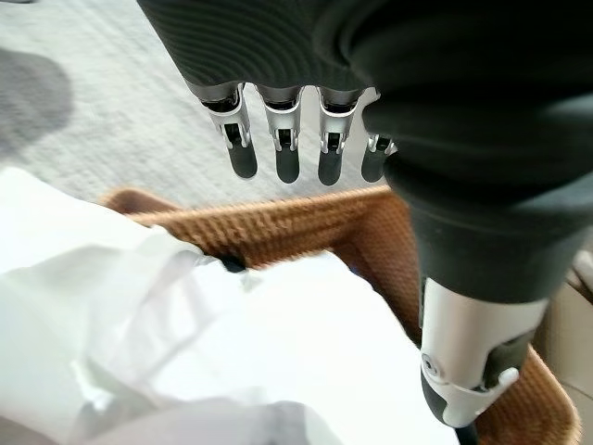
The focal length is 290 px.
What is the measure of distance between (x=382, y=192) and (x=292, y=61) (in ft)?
0.896

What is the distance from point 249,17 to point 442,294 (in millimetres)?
74

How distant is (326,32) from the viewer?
2.27 inches

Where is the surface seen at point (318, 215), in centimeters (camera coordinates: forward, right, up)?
(30.0, 1.3, 2.6)

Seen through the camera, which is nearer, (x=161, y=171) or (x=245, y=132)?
(x=245, y=132)

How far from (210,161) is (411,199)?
0.634 m

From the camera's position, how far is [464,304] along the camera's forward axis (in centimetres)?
6.2

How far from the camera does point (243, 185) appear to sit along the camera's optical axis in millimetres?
622

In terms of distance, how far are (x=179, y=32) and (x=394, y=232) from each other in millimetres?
318

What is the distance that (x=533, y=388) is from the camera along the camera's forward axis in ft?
0.875

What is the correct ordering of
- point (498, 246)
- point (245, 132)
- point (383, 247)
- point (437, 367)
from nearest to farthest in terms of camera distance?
point (498, 246), point (437, 367), point (245, 132), point (383, 247)

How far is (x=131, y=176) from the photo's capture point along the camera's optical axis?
531 mm

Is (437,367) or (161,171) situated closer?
(437,367)

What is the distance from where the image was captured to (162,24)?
7.1cm

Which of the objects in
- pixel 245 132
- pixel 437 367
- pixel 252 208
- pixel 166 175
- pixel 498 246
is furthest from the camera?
pixel 166 175

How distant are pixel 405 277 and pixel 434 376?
28.8 cm

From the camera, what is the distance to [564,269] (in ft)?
0.193

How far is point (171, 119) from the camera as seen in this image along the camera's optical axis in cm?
67.0

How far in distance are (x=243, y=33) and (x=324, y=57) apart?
0.020 m

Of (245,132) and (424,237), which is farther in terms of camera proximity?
(245,132)

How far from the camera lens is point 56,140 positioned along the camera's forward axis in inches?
20.25

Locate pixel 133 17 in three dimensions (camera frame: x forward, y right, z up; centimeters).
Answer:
(89.1, -53.1, 68.7)

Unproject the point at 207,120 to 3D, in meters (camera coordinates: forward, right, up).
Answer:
(0.716, -0.243, 0.293)
